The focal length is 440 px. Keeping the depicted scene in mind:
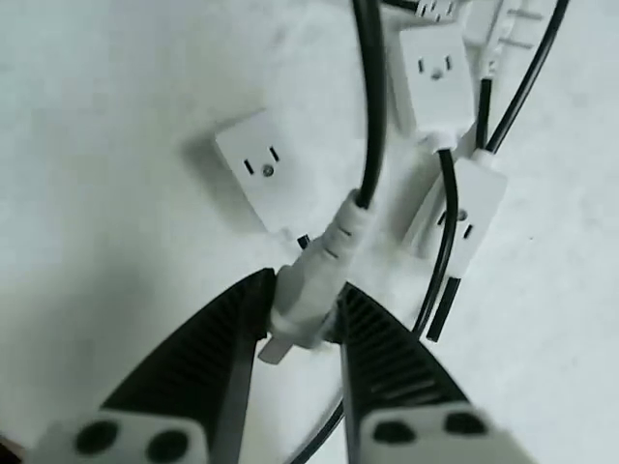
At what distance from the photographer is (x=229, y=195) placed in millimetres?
201

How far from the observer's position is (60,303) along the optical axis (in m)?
0.194

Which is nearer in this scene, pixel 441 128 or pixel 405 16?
pixel 441 128

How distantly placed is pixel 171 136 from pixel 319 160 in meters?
0.068

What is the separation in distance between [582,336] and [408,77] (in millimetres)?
147

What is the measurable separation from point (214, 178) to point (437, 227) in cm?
10.1

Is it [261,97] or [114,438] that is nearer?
[114,438]

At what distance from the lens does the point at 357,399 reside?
85 millimetres

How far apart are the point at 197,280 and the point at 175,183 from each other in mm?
45

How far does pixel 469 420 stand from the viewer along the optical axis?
7.6 centimetres

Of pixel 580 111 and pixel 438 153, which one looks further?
pixel 580 111

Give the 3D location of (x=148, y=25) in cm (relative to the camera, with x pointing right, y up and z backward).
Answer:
(-7.1, 9.2, -20.2)

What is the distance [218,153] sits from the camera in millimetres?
192

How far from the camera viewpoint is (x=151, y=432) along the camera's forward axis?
73 millimetres

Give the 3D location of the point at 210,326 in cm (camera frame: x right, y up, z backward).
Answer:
(-2.3, -2.4, -10.7)

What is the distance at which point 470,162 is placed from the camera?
191 mm

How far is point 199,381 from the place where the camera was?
89mm
